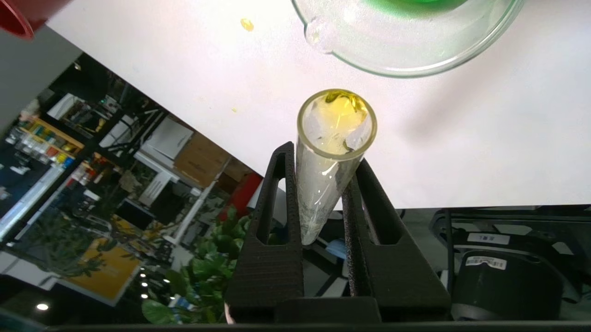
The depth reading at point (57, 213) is 7.1ft.
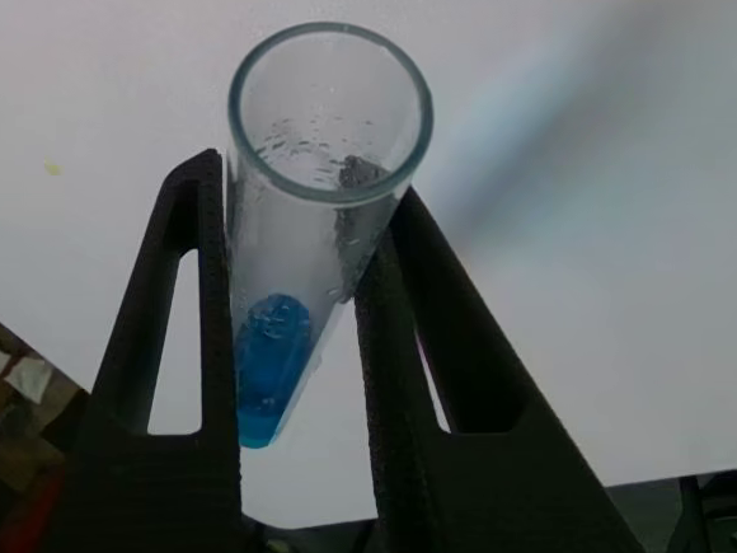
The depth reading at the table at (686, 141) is 0.7ft.
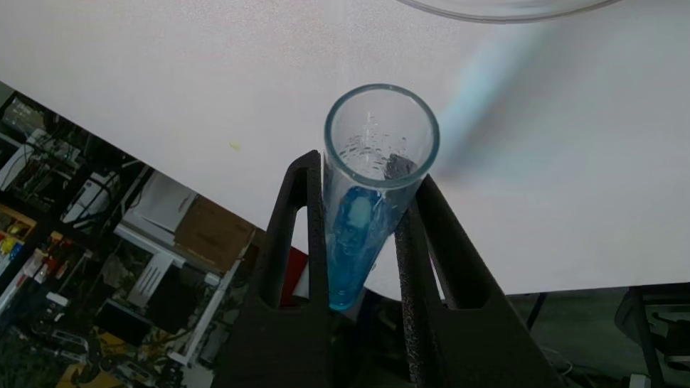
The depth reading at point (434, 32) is 0.5ft.
